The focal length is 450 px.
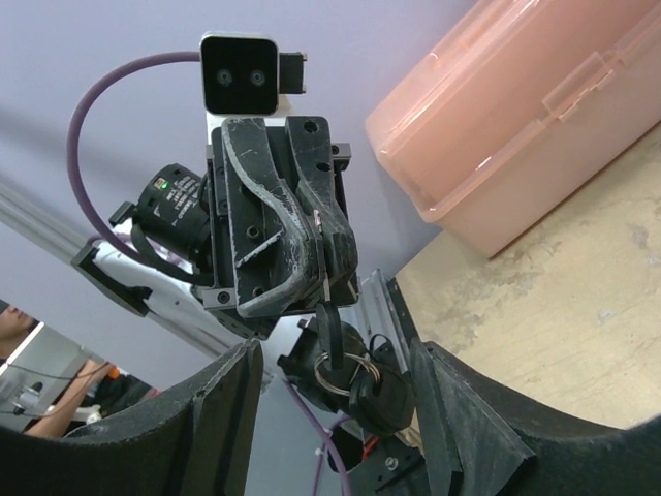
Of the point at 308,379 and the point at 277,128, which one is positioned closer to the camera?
the point at 277,128

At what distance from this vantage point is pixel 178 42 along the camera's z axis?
628 millimetres

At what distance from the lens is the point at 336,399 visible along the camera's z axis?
1.589 feet

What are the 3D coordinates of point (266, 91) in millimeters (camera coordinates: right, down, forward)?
(-37, -91, 264)

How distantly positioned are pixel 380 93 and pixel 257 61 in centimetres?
45.4

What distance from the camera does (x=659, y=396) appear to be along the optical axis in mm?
325

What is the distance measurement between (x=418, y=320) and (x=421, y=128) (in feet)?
0.878

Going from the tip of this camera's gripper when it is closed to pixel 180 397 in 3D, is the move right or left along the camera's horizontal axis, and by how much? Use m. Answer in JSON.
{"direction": "left", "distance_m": 0.031}

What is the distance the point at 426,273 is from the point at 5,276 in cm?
86.5

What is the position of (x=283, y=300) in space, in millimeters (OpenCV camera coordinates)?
(-18, 20, 175)

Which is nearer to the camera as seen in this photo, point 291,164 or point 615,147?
point 291,164

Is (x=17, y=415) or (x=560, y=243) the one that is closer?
(x=560, y=243)

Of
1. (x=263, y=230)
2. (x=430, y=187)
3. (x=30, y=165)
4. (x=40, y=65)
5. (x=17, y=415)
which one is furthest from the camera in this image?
(x=17, y=415)

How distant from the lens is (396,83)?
66.9 centimetres

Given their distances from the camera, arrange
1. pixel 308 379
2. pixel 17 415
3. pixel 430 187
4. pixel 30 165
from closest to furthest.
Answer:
pixel 308 379, pixel 430 187, pixel 30 165, pixel 17 415

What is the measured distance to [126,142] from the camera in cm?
68.7

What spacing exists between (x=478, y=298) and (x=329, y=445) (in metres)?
0.257

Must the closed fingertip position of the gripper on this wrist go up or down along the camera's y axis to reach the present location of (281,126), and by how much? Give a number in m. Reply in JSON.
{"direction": "up", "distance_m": 0.093}

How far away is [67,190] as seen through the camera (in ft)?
2.336

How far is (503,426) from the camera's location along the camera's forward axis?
0.066 meters

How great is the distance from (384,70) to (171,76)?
1.007 feet

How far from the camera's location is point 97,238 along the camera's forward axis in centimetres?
50.3

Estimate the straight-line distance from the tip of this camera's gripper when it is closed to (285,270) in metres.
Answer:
0.043

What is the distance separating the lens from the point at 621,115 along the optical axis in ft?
1.567

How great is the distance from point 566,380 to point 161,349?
34.01 inches

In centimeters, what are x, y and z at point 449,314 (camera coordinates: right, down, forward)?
(15.5, 8.7, 57.7)

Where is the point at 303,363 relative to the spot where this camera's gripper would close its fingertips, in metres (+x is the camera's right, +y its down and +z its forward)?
(-0.031, 0.094, 0.328)
